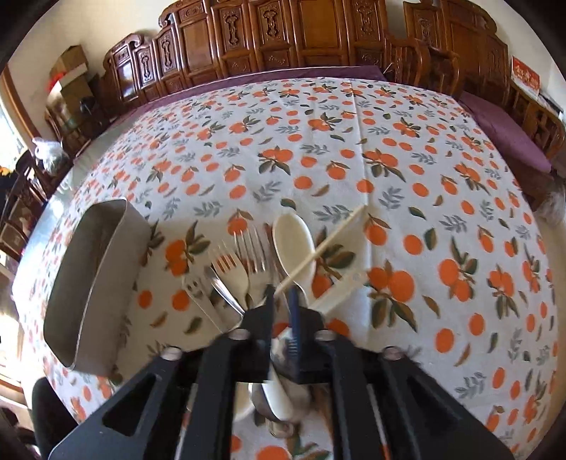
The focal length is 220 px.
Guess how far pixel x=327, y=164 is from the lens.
25.2 cm
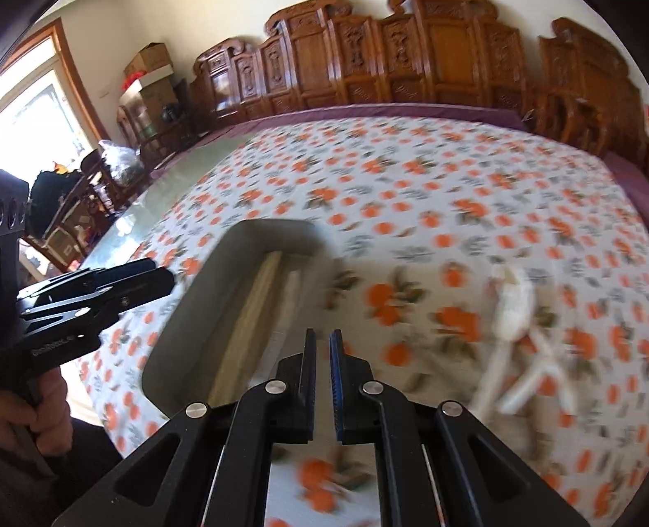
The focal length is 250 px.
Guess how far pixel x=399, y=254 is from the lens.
25.7 cm
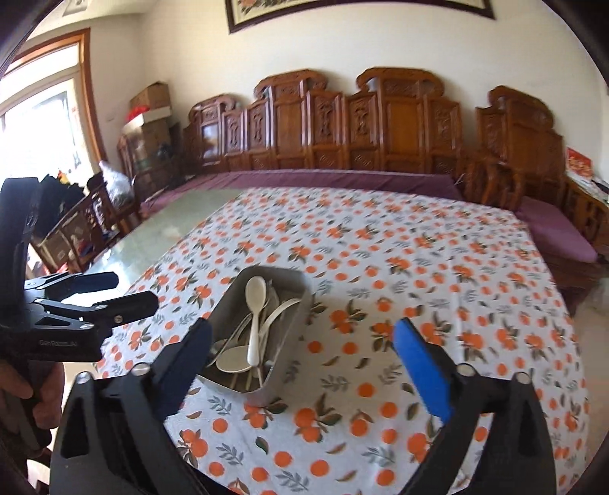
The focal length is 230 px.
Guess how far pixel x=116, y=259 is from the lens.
60.5 cm
